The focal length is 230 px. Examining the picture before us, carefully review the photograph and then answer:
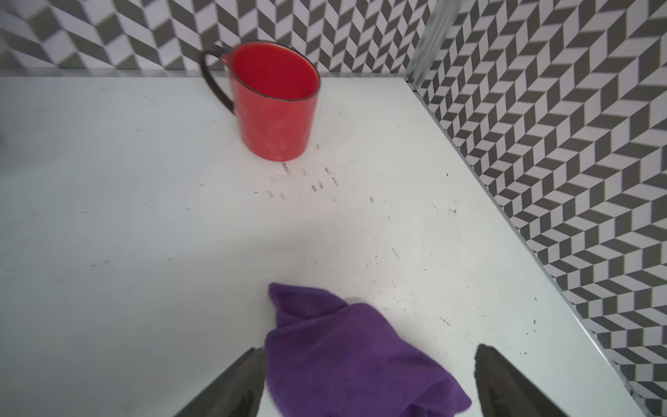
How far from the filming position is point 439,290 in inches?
11.44

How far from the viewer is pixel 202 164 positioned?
0.27m

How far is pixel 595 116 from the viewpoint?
0.32 metres

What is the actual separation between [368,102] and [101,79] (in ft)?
1.25

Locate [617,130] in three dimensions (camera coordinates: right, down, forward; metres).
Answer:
(0.366, -0.104, 0.308)

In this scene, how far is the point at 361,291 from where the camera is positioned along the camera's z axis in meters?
0.26

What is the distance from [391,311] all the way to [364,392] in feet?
0.27

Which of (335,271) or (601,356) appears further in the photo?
(601,356)

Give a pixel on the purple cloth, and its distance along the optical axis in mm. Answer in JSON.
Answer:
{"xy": [353, 354], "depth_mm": 203}

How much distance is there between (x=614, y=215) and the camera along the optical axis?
326mm

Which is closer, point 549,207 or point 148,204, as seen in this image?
point 148,204

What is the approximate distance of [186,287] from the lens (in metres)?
0.21

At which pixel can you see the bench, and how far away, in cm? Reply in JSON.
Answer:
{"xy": [144, 234], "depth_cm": 21.5}

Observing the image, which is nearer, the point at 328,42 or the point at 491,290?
the point at 491,290

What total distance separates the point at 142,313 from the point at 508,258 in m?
0.46

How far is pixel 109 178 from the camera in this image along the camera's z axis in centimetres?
22.9

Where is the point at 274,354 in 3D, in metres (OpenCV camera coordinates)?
(-0.056, 0.111, 0.197)

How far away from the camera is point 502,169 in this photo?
42.9 cm

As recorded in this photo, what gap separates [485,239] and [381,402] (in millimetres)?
286

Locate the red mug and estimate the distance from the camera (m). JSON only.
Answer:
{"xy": [277, 104], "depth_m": 0.228}
